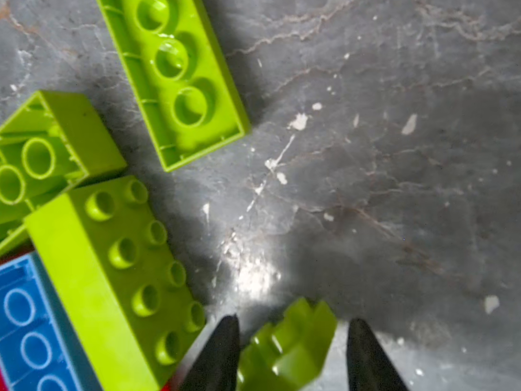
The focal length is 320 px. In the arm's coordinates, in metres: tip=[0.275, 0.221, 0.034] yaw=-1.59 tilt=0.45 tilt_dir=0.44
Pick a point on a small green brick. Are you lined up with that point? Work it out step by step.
Small green brick: at (286, 358)
Where the gripper would land: (297, 315)
Offset right in the image ≈ -0.002 m
Offset up in the image ≈ -0.007 m
Image right, in the arm's axes = (cos(yaw), sin(yaw)) = (cos(-1.59), sin(-1.59)) = (-0.019, -1.000)
Image up, in the arm's axes = (-sin(yaw), cos(yaw)) = (1.000, -0.019)
Move = offset right * image right + offset up * image up = -0.002 * (-0.019, -1.000) + (-0.007) * (1.000, -0.019) = (-0.007, 0.002) m
New position = tip + move = (0.275, 0.221) + (-0.007, 0.002) = (0.268, 0.223) m
Length of the move = sqrt((-0.007)^2 + 0.002^2) = 0.007 m
Lined up (within 0.02 m)? 0.007 < 0.02, so yes
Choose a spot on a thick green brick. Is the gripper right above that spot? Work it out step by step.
Thick green brick: at (113, 289)
Where the gripper would land: (297, 315)
Offset right in the image ≈ -0.055 m
Offset up in the image ≈ 0.010 m
Image right, in the arm's axes = (cos(yaw), sin(yaw)) = (cos(-1.59), sin(-1.59)) = (-0.019, -1.000)
Image up, in the arm's axes = (-sin(yaw), cos(yaw)) = (1.000, -0.019)
Move = offset right * image right + offset up * image up = -0.055 * (-0.019, -1.000) + 0.010 * (1.000, -0.019) = (0.011, 0.055) m
New position = tip + move = (0.275, 0.221) + (0.011, 0.055) = (0.286, 0.276) m
Length of the move = sqrt(0.011^2 + 0.055^2) = 0.056 m
Lined up (within 0.02 m)? 0.056 >= 0.02, so no
